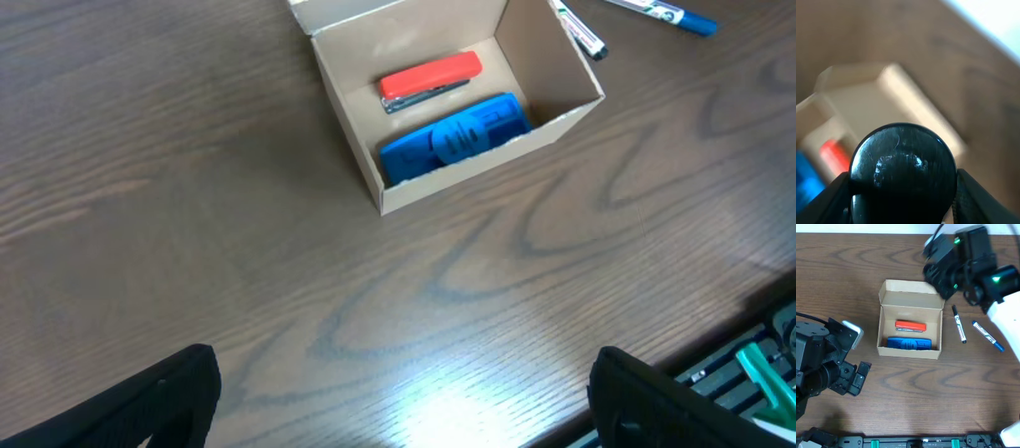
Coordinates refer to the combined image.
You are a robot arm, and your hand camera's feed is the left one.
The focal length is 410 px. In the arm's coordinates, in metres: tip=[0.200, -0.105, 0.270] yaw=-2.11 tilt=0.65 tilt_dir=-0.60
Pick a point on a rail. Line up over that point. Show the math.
Rail: pixel (704, 370)
Spot straight below the gripper: (383, 321)
Gap right in the picture ≈ 0.288 m
Gap up in the picture ≈ -0.040 m
Picture right, in the arm's axes = (cos(yaw), sin(yaw)) = (cos(-2.11), sin(-2.11)) = (-0.513, -0.858)
Picture up, in the arm's axes = (-sin(yaw), cos(yaw)) = (0.858, -0.513)
Move = gap right · picture right + gap up · picture up = 0.288 · (-0.513, -0.858) + (-0.040) · (0.858, -0.513) = (-0.182, -0.227) m
Goal = tip + move = (0.200, -0.105) + (-0.182, -0.227) = (0.018, -0.332) m
Length of the move = √((-0.182)² + (-0.227)²) = 0.291 m
Lined up before moving (within 0.02 m)? 0.291 ≥ 0.02, so no
